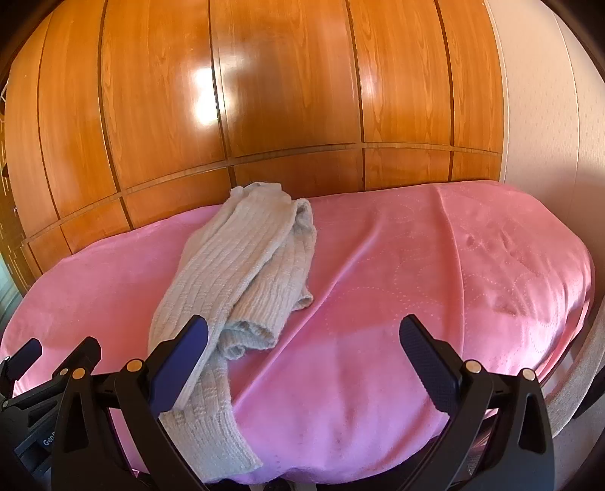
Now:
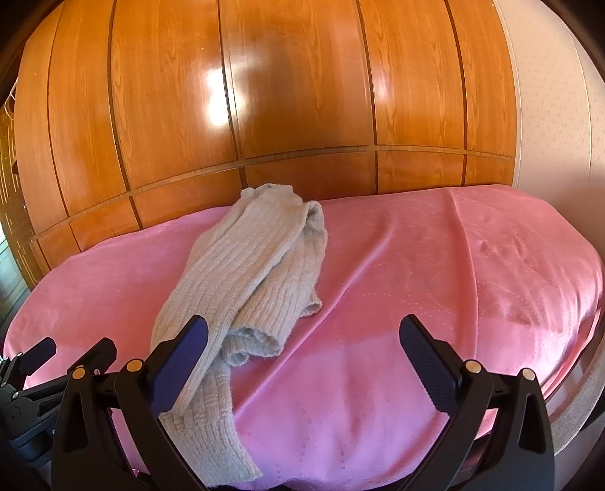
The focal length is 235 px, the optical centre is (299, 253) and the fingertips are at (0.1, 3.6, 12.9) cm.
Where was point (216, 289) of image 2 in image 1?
[210, 286]
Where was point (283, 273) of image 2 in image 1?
[274, 269]
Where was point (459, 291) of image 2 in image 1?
[446, 283]
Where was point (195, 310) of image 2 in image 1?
[190, 307]
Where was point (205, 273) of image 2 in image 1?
[199, 271]
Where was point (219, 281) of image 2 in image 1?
[213, 279]
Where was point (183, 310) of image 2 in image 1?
[178, 308]
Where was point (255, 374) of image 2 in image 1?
[252, 366]
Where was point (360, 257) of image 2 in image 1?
[348, 252]
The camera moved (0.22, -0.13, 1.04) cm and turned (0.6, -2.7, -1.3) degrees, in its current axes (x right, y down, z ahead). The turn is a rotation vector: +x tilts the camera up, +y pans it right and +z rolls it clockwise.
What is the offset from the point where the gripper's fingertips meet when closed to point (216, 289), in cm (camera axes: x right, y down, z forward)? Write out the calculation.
Match in image 1: (210, 286)
Lens distortion: small
Corrected for the turn = (210, 286) rotated by (-0.6, 2.7, 1.3) degrees = (222, 286)
Shift in x = 222 − 216 = 6 px, too small to triangulate
Estimated depth ≈ 26.5 cm
Right of the camera ≈ -10.0 cm
Down from the camera ≈ 4.3 cm
From the fingertips = (right, down, depth) − fingertips = (-10.0, 4.3, 26.5) − (0.1, 3.6, 12.9) = (-10.1, 0.7, 13.6) cm
If I closed now, would that point be between the fingertips? no
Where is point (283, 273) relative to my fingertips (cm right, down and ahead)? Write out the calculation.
Match in image 1: (274, 269)
Lens distortion: small
Corrected for the turn = (274, 269) rotated by (-0.6, 2.7, 1.3) degrees = (285, 271)
Shift in x = 285 − 283 = 2 px, too small to triangulate
Estimated depth ≈ 29.4 cm
Right of the camera = (x − centre x) × depth / focal length = (283 − 299) × 29.4 / 235 = -2.0 cm
Down from the camera = (y − centre y) × depth / focal length = (273 − 253) × 29.4 / 235 = 2.5 cm
From the fingertips = (right, down, depth) − fingertips = (-2.0, 2.5, 29.4) − (0.1, 3.6, 12.9) = (-2.1, -1.1, 16.5) cm
If I closed now, would that point be between the fingertips? no
